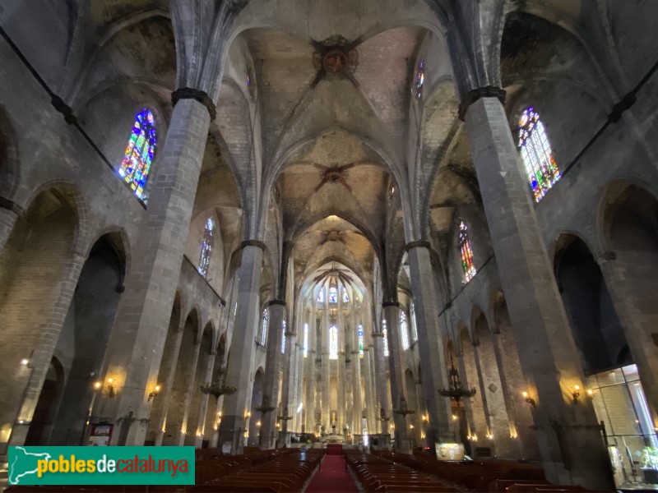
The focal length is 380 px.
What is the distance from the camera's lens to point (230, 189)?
75.5 ft

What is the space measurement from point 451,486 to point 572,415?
3.88 meters

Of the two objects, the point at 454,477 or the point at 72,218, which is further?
the point at 72,218

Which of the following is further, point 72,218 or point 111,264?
point 111,264

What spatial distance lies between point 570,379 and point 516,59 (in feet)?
41.9

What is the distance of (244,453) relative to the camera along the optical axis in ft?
53.4

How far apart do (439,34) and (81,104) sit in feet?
40.5

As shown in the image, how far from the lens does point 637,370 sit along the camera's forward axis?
11.2 metres

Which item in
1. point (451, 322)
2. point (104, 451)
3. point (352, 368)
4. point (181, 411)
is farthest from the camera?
point (352, 368)

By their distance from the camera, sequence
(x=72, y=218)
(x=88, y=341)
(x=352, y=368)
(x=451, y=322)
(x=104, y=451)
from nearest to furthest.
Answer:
(x=104, y=451) → (x=72, y=218) → (x=88, y=341) → (x=451, y=322) → (x=352, y=368)

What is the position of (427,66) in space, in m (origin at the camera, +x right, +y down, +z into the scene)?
(4.30, -7.86, 16.53)

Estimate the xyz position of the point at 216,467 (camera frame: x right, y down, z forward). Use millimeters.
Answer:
(-2382, 4686, 8016)

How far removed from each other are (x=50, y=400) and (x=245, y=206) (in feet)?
37.5

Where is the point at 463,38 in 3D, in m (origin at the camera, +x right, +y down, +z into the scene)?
(4.29, -6.64, 12.04)

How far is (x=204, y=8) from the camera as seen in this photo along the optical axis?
12039 millimetres

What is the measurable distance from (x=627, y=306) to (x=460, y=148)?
11383 millimetres

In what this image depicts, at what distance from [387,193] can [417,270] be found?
9922mm

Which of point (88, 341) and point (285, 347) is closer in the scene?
point (88, 341)

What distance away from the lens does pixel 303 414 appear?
40344mm

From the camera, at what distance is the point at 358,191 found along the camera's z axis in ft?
87.7

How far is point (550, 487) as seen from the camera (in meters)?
4.57

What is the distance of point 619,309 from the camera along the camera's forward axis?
37.8 feet

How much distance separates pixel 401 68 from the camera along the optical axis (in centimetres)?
1867
